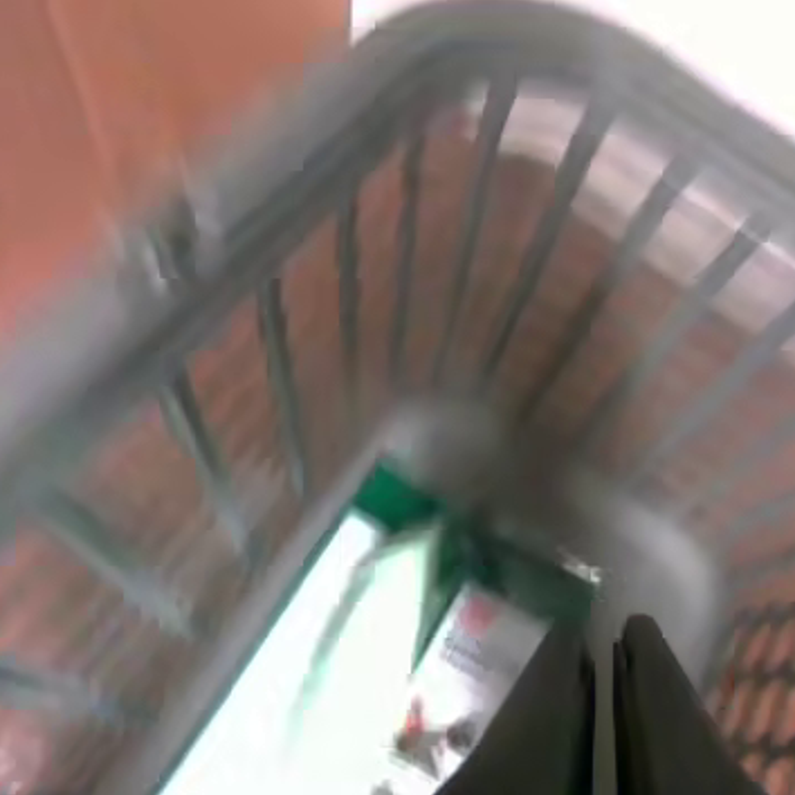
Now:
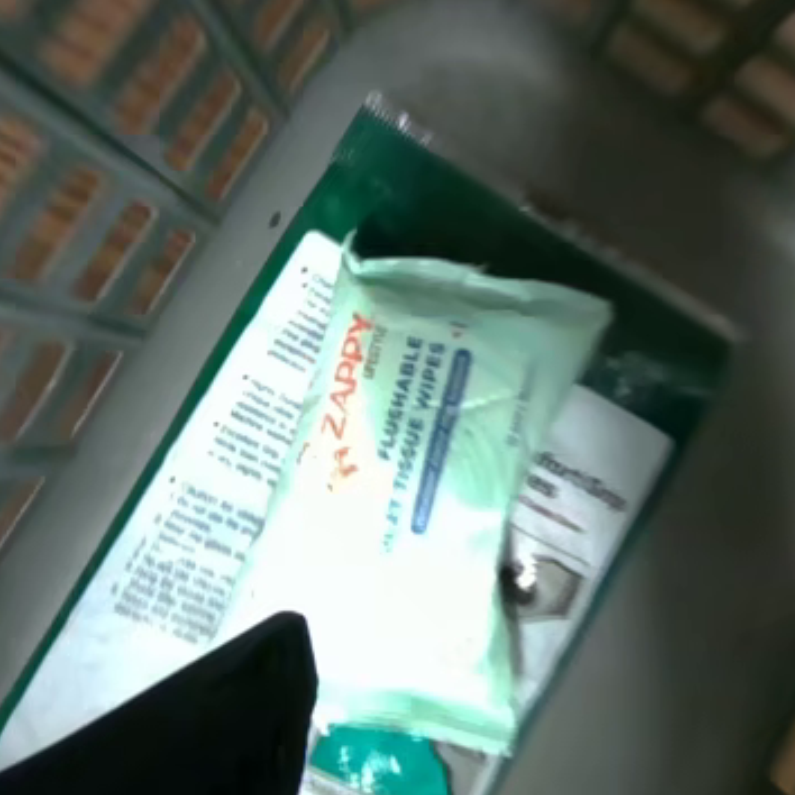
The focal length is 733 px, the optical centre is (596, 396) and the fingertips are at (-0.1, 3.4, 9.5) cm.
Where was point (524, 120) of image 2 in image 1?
[478, 462]
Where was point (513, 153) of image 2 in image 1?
[469, 482]
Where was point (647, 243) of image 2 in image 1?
[546, 527]
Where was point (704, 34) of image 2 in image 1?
[577, 408]
